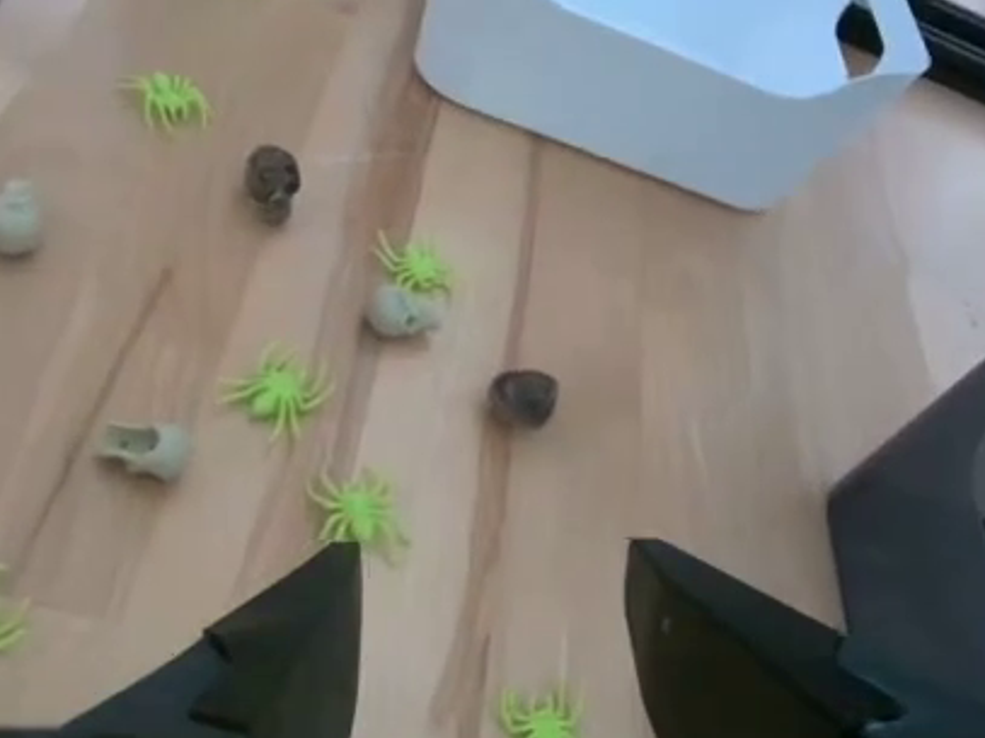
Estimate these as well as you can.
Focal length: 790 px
Input: Along the line the hand is pointing, how far ahead of the fingertips does the green spider at (279, 393) lie? Answer in inches. Number only.
Output: 5.0
Input: Which direction, left or right, aligns the end effector with the green spider at (279, 393)?
Output: left
